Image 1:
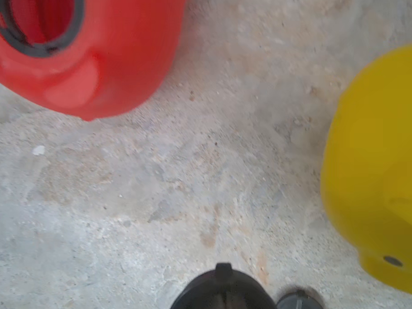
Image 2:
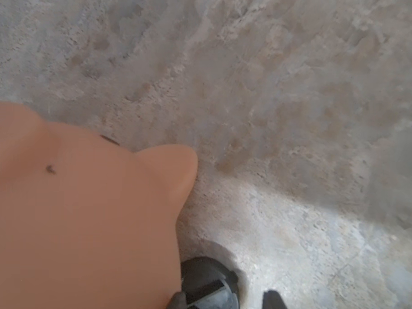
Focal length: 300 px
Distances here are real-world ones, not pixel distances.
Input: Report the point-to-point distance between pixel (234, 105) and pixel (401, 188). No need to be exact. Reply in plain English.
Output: Estimated: 3 inches.
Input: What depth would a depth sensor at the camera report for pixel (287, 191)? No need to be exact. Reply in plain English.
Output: Somewhere near 5 inches.
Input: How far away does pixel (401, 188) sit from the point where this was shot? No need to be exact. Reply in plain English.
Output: Close to 4 inches.
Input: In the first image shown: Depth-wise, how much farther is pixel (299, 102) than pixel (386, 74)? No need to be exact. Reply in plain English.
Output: About 3 inches.
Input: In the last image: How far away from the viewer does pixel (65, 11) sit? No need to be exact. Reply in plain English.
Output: Close to 6 inches.
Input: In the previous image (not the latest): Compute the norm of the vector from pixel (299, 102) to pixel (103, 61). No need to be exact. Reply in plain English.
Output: approx 5 inches
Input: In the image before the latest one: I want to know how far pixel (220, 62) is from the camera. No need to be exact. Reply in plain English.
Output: Approximately 9 inches.
